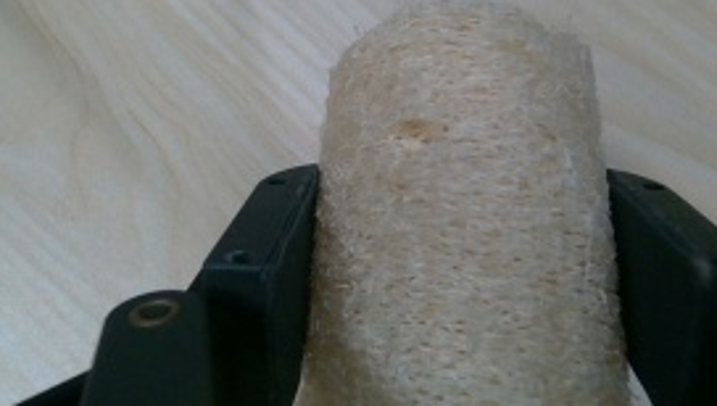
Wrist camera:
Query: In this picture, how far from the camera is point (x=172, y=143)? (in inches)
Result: roughly 6.4 in
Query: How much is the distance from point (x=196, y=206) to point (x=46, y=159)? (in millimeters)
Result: roughly 45 mm
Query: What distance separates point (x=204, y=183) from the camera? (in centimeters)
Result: roughly 15.8 cm
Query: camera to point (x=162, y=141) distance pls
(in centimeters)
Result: roughly 16.2 cm
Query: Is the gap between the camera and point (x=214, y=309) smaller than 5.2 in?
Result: yep
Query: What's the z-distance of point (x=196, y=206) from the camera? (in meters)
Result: roughly 0.156 m
